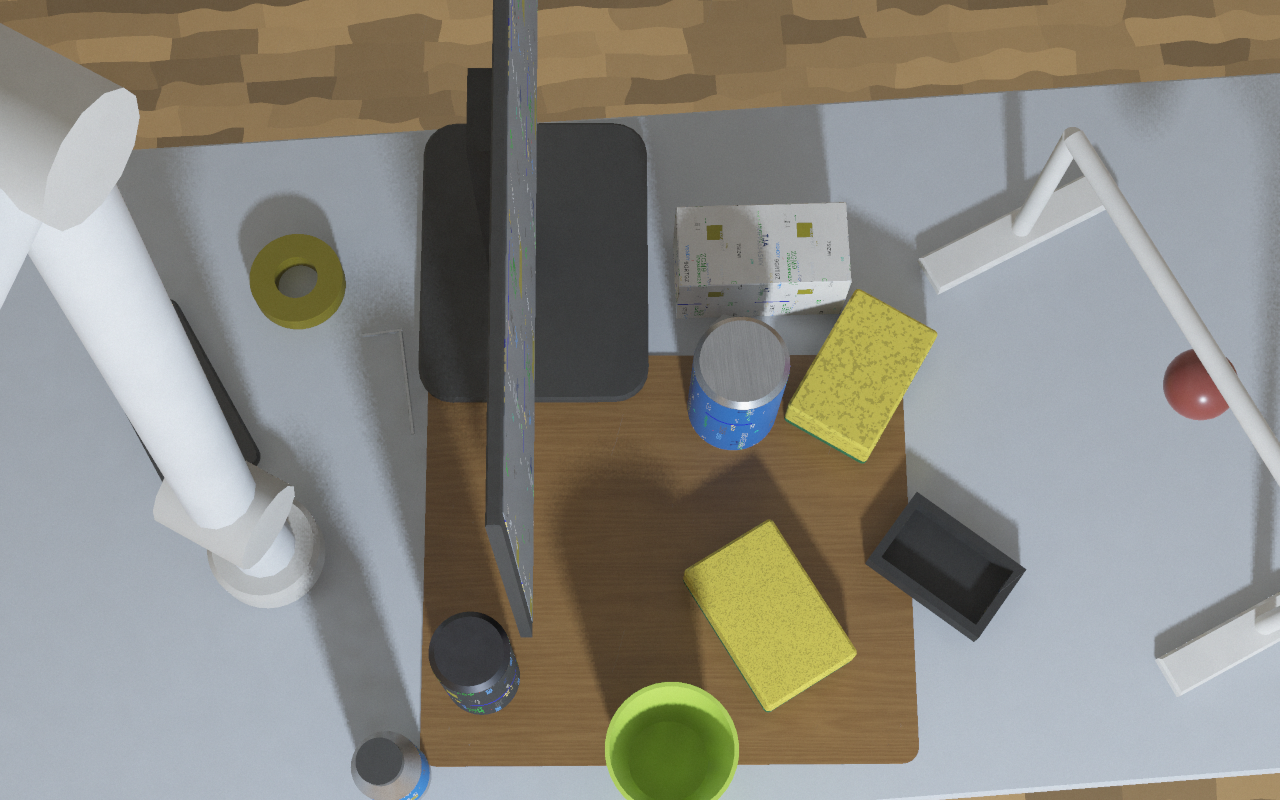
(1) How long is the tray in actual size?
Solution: 0.3 ft
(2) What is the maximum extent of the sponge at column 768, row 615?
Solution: 0.4 ft
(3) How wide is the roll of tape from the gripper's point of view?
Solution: 0.2 ft
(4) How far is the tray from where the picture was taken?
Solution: 4.6 ft
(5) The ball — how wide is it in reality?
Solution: 0.1 ft
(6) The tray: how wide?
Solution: 0.2 ft
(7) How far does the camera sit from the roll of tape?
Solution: 4.7 ft
